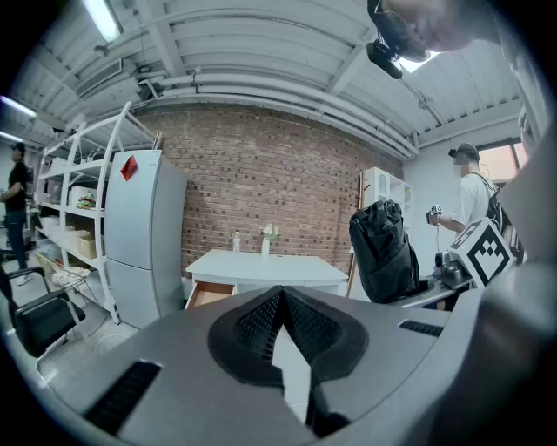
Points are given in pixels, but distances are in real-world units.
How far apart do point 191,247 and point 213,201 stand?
0.56 meters

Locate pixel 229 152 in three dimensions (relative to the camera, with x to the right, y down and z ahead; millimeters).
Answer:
(-543, -754, 1314)

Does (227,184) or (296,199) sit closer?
(227,184)

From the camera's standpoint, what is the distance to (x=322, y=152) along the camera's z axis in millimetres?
1523

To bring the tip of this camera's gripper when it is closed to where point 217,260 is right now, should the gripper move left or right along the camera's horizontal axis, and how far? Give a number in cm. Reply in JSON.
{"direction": "left", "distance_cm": 52.0}

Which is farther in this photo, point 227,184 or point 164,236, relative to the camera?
point 227,184

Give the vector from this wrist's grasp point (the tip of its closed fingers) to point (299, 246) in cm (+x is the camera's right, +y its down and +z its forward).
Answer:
(23.6, 24.4, 138.6)

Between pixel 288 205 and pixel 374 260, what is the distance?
133.4cm

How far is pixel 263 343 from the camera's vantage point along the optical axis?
7.1 cm

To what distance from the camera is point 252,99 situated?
3.981ft

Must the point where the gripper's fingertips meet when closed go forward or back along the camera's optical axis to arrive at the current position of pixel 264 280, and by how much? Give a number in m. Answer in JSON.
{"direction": "forward", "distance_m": 0.735}

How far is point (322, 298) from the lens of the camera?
0.263 ft

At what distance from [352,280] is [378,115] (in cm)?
219.1

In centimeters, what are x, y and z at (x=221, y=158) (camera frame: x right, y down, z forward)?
(-62.3, -68.0, 130.1)

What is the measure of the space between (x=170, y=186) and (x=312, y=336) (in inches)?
49.99

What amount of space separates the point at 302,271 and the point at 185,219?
4.197ft

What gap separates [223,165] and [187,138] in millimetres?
592

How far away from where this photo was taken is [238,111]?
1.30 metres

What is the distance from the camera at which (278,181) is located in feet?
4.68

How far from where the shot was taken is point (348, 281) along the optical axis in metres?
1.53

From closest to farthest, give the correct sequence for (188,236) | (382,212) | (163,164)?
(382,212) → (163,164) → (188,236)

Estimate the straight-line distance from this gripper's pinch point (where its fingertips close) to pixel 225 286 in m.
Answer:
0.95

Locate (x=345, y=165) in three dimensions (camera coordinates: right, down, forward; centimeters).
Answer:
(90.6, -74.6, 159.5)

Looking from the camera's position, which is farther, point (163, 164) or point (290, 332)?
point (163, 164)

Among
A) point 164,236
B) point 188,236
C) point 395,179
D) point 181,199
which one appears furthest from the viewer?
point 395,179

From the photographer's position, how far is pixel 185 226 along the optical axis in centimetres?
125.0

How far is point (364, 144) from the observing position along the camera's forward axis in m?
1.66
